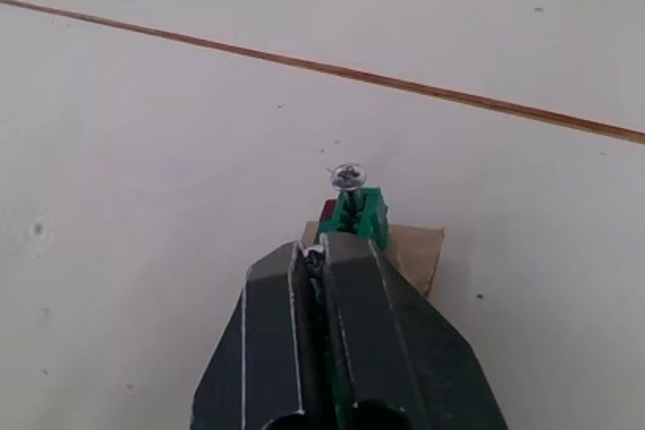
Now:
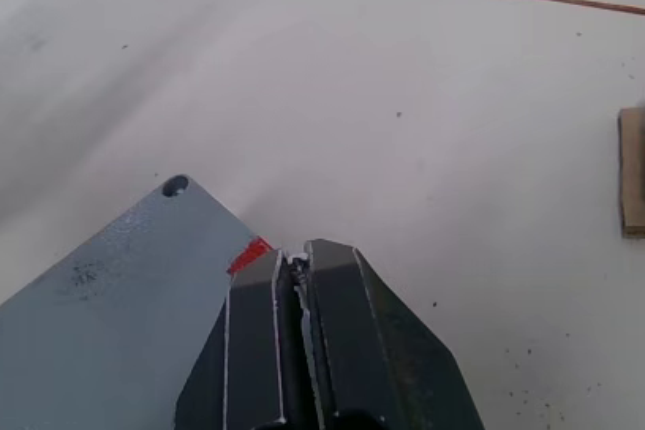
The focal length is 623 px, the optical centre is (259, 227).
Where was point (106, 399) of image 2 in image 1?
out of view
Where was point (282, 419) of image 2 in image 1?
on the gripper
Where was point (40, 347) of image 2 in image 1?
out of view
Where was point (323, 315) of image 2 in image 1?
on the gripper
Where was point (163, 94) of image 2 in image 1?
out of view
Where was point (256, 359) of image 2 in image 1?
on the gripper
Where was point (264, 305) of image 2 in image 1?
on the gripper
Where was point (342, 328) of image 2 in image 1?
on the gripper
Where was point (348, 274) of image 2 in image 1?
on the gripper
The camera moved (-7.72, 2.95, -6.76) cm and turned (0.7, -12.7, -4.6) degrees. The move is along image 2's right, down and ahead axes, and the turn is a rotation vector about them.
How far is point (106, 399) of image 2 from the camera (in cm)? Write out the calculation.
In image 1: out of view, so can't triangulate
Depth: about 11.6 cm
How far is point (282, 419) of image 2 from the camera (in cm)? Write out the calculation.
In image 1: it moves with the camera, so can't triangulate
Depth: about 6.3 cm
